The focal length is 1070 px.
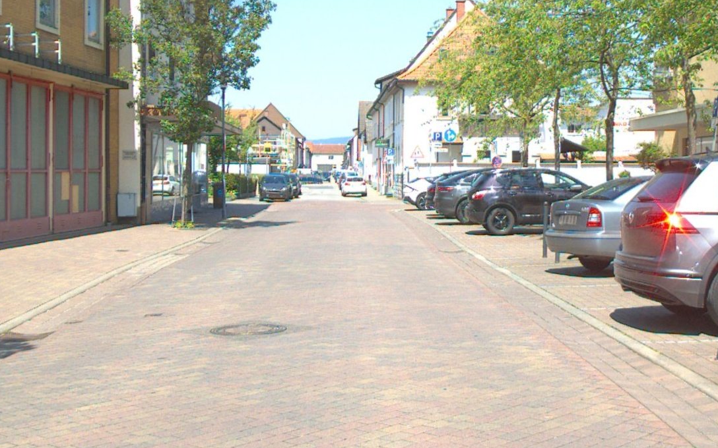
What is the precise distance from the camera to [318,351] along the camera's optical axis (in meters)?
9.50

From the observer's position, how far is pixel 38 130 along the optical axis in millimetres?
24604

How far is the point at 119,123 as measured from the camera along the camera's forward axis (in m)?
30.5

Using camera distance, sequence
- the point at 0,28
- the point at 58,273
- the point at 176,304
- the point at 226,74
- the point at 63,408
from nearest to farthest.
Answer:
the point at 63,408 → the point at 176,304 → the point at 58,273 → the point at 0,28 → the point at 226,74

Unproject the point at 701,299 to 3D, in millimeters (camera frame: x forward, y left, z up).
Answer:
(9478, -3063, -642)

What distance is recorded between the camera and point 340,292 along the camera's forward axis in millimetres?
13997

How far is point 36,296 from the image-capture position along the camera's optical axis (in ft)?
46.0

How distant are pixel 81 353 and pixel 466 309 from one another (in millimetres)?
4514

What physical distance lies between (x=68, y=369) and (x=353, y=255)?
37.0ft

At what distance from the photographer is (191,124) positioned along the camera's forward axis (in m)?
29.7

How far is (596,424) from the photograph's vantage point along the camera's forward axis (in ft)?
21.4

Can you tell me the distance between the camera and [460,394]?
7516mm

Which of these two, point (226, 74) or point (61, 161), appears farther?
point (226, 74)

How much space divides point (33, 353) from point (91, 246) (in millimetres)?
13841

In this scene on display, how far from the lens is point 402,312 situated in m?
12.1

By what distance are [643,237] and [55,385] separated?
5.47 meters

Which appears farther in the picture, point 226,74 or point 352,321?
point 226,74

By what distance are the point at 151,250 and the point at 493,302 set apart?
36.2 ft

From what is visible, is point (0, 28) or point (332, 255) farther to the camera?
point (0, 28)

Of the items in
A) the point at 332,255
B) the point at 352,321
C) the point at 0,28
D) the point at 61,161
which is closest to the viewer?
the point at 352,321

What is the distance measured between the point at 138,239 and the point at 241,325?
1488 centimetres

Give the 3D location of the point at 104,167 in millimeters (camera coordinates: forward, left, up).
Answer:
(29213, 6931, 1486)

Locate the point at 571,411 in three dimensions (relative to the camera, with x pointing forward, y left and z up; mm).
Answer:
(6789, -1352, -1134)
